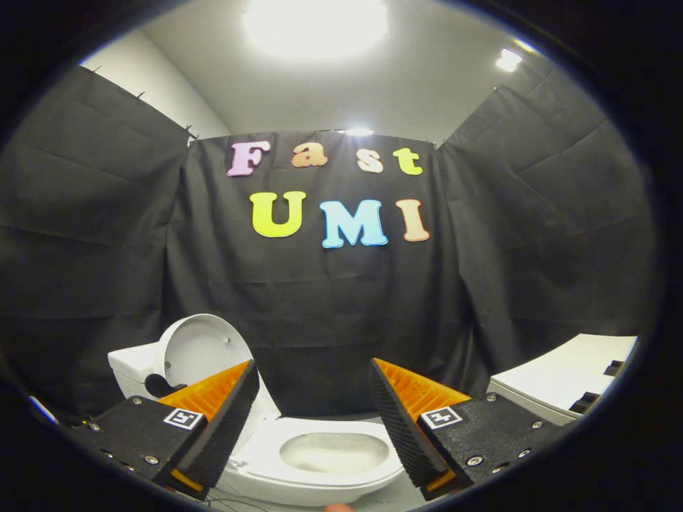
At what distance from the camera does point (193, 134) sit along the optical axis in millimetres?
1461

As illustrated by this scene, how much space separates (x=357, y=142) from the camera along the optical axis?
1.562 m

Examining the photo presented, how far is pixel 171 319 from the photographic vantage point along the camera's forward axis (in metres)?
0.945

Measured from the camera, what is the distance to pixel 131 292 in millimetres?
753

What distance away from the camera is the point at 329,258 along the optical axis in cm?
123.7

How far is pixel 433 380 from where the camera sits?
1.114 metres

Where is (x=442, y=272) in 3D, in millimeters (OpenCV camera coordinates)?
(596, 101, 1274)

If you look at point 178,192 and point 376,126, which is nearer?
point 178,192

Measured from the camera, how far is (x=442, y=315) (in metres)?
1.211

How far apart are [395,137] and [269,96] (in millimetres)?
2025

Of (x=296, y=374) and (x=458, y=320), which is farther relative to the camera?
(x=458, y=320)

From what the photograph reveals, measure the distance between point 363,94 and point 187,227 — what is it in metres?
2.740

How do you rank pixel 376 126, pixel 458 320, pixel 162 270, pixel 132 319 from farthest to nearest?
pixel 376 126
pixel 458 320
pixel 162 270
pixel 132 319

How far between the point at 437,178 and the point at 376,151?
0.502 m

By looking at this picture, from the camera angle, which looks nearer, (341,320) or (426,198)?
(341,320)

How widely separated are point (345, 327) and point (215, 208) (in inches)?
41.69

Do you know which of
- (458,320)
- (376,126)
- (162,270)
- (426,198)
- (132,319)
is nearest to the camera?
(132,319)

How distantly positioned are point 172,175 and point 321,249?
45.43 inches

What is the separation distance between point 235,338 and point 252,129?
3.555 meters

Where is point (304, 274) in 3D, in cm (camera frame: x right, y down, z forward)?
(-19.3, 10.7, 119.3)

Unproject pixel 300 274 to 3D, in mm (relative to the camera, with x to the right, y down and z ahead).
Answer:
(-211, 107, 1190)

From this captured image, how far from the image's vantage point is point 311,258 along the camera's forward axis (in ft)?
4.024

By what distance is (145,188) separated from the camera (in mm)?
919
